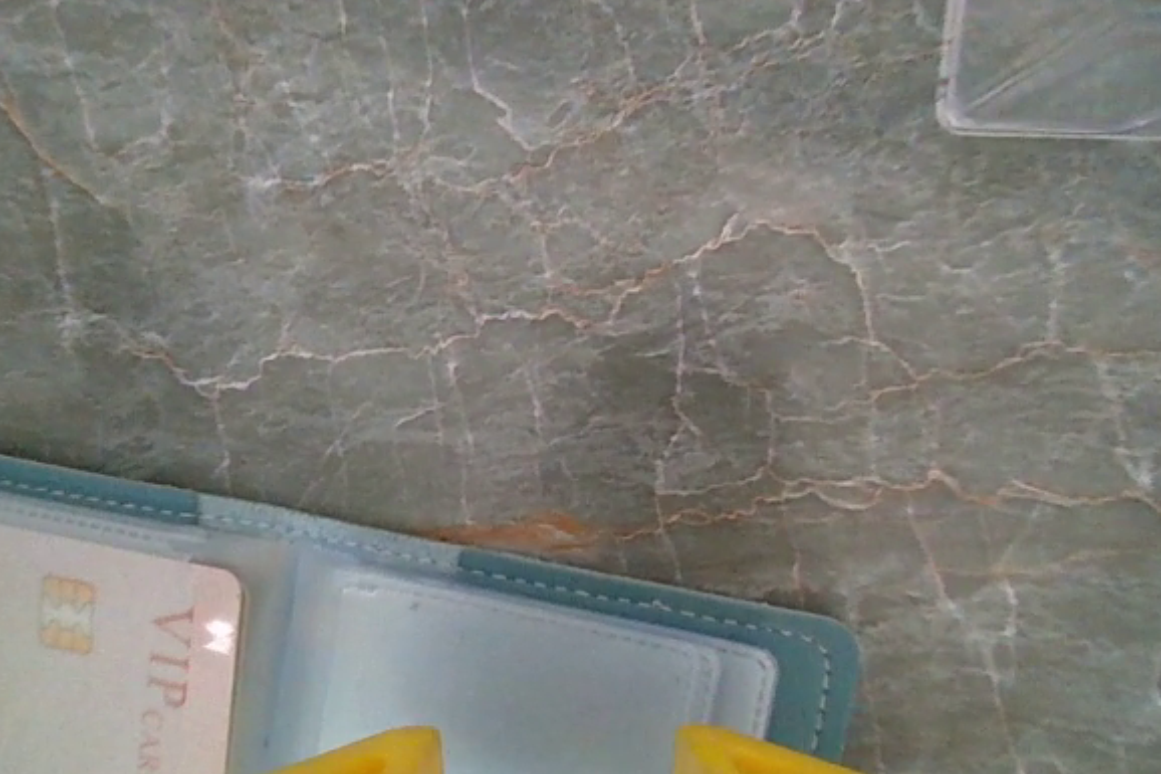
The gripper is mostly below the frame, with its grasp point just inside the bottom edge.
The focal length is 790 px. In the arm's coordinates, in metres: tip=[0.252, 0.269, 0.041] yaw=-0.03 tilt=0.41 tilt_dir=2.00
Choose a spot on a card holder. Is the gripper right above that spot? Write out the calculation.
Card holder: pixel (557, 674)
Spot straight below the gripper: (588, 684)
Offset right in the picture ~ -0.005 m
Offset up in the picture ~ 0.001 m
Picture right, in the arm's axes = (cos(yaw), sin(yaw)) = (cos(-0.03), sin(-0.03)) = (1.000, -0.030)
Picture up, in the arm's axes = (-sin(yaw), cos(yaw)) = (0.030, 1.000)
Move = offset right * picture right + offset up * picture up = -0.005 * (1.000, -0.030) + 0.001 * (0.030, 1.000) = (-0.005, 0.001) m
Goal = tip + move = (0.252, 0.269) + (-0.005, 0.001) = (0.247, 0.270) m
Length of the move = sqrt((-0.005)**2 + 0.001**2) = 0.005 m
Lined up (within 0.02 m)? 0.005 < 0.02, so yes
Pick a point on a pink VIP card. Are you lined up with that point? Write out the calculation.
Pink VIP card: pixel (71, 664)
Spot straight below the gripper: (588, 684)
Offset right in the picture ~ -0.077 m
Offset up in the picture ~ 0.003 m
Picture right, in the arm's axes = (cos(yaw), sin(yaw)) = (cos(-0.03), sin(-0.03)) = (1.000, -0.030)
Picture up, in the arm's axes = (-sin(yaw), cos(yaw)) = (0.030, 1.000)
Move = offset right * picture right + offset up * picture up = -0.077 * (1.000, -0.030) + 0.003 * (0.030, 1.000) = (-0.077, 0.005) m
Goal = tip + move = (0.252, 0.269) + (-0.077, 0.005) = (0.175, 0.274) m
Length of the move = sqrt((-0.077)**2 + 0.005**2) = 0.077 m
Lined up (within 0.02 m)? 0.077 >= 0.02, so no
